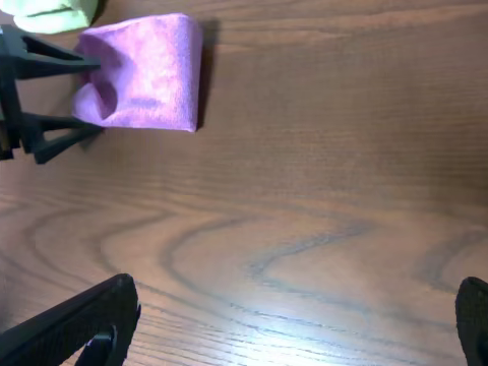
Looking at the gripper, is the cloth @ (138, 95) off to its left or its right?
Left

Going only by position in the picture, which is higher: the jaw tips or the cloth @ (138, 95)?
The cloth @ (138, 95)

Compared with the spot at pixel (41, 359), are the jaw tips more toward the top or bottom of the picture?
Top

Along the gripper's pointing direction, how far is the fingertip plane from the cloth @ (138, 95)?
28.3 centimeters

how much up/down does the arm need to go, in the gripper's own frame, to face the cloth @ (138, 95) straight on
1.0 centimeters up

